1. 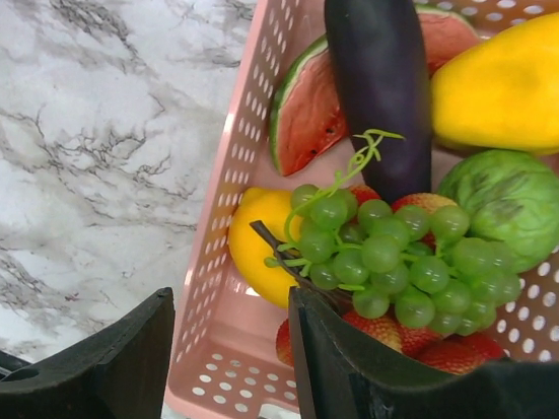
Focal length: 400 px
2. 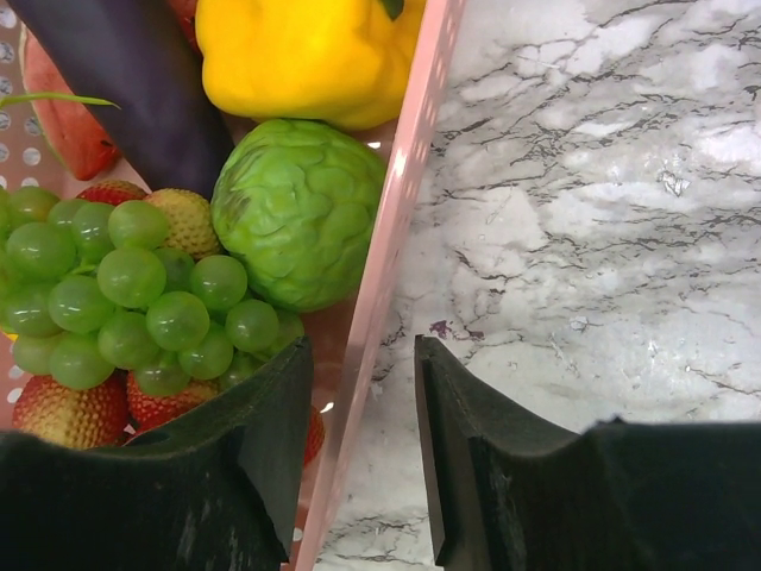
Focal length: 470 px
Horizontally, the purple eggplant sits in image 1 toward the right.
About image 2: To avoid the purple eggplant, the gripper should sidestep right.
